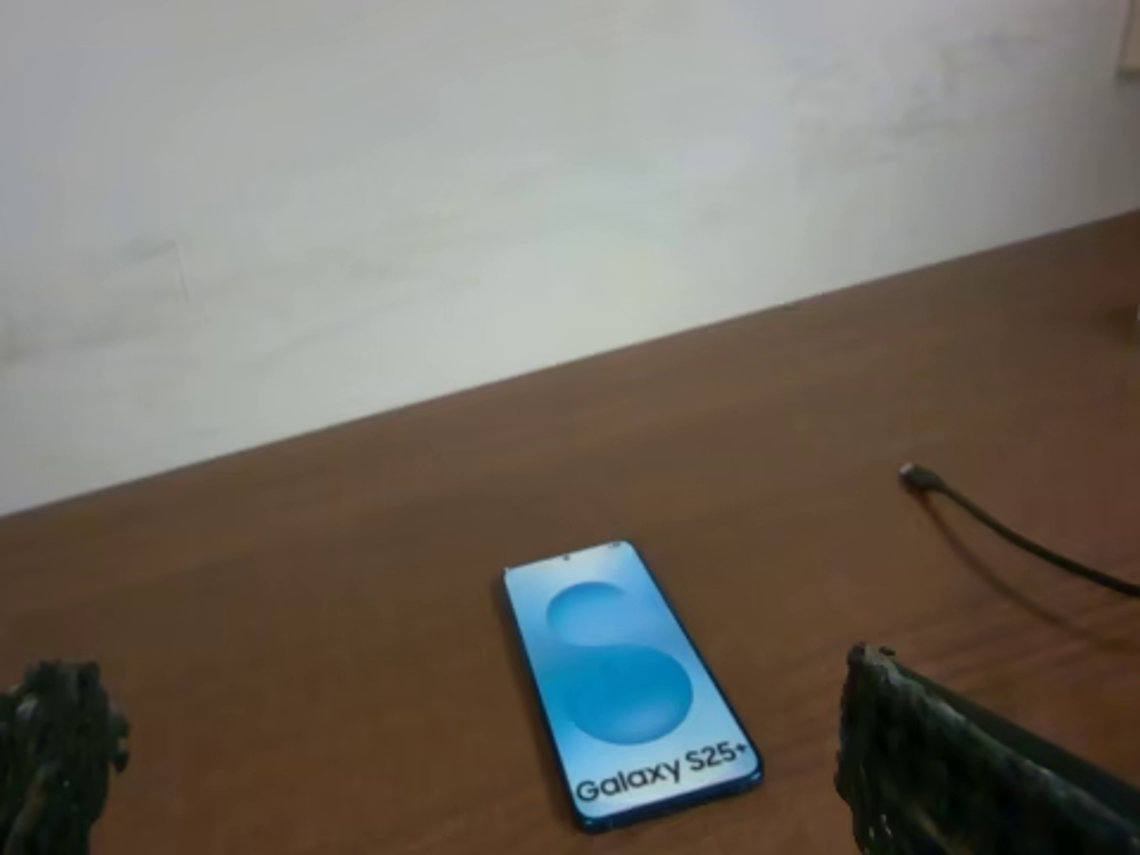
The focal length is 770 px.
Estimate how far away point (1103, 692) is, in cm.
30.5
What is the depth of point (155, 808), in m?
0.330
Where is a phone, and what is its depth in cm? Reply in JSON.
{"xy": [656, 751], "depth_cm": 30.7}
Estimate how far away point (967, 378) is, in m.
0.539
